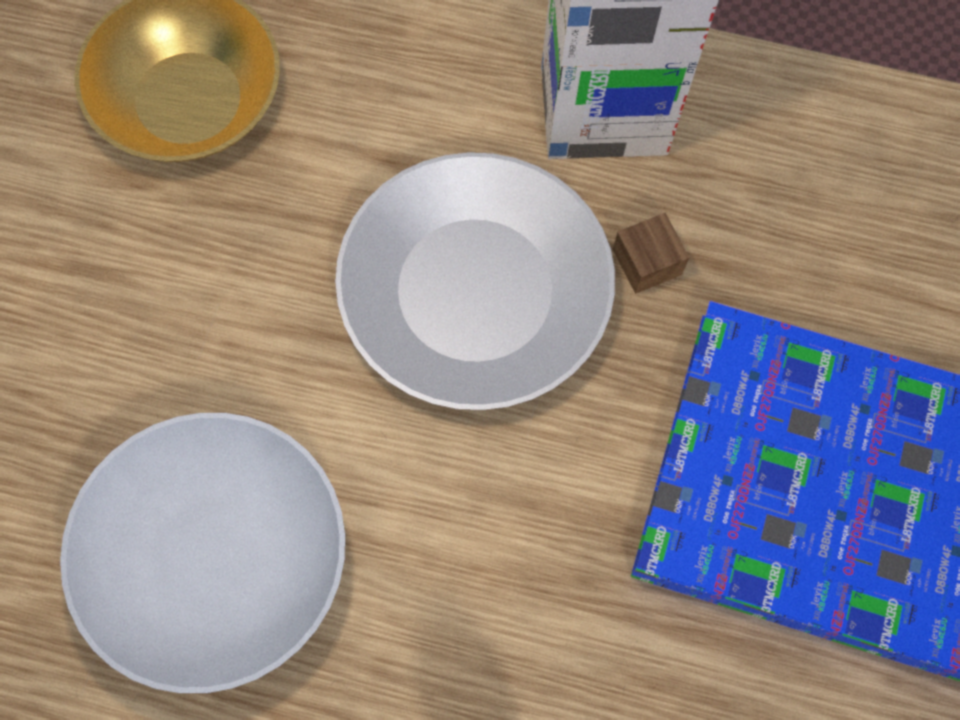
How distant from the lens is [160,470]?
711mm

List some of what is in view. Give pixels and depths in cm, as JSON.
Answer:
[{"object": "plate", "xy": [475, 281], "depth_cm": 76.4}, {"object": "block", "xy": [650, 253], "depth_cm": 74.8}]

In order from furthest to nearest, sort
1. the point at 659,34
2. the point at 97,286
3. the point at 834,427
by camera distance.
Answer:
the point at 97,286 > the point at 834,427 > the point at 659,34

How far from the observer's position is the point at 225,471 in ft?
2.353

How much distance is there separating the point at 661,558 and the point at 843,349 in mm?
168

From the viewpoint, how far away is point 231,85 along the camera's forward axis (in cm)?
80.7

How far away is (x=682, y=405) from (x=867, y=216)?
0.187 meters

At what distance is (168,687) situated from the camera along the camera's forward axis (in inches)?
25.60

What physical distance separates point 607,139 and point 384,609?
1.041ft

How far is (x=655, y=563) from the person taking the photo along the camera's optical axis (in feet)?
2.258

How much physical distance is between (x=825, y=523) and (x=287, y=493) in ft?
0.996

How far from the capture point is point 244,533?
27.94 inches

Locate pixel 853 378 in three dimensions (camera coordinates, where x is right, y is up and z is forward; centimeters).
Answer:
(21.8, -1.1, 72.7)

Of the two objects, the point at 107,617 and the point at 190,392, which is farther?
the point at 190,392

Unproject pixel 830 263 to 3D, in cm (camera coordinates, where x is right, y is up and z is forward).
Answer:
(21.9, 6.0, 77.7)

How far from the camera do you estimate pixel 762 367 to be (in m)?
0.728

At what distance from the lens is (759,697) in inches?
27.10

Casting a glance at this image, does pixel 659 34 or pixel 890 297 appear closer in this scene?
pixel 659 34
